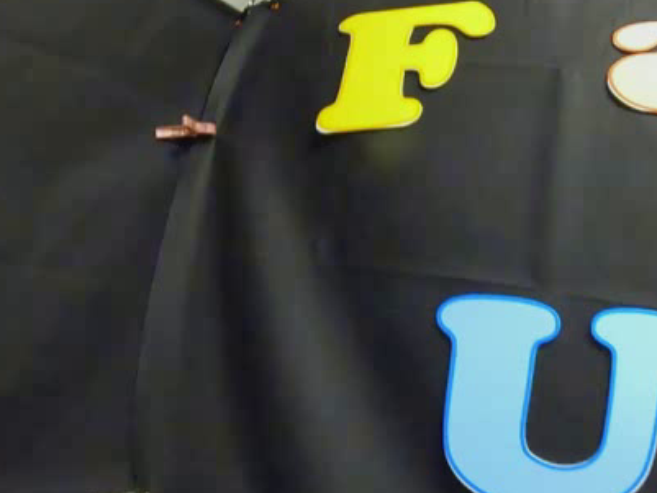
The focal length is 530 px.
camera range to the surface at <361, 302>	778 millimetres
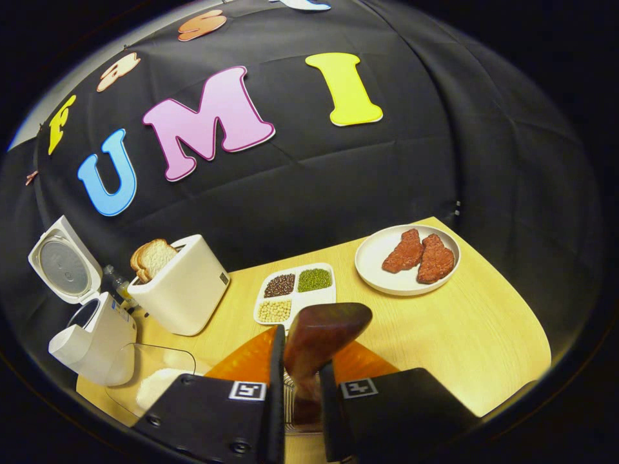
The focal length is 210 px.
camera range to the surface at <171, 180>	504 millimetres
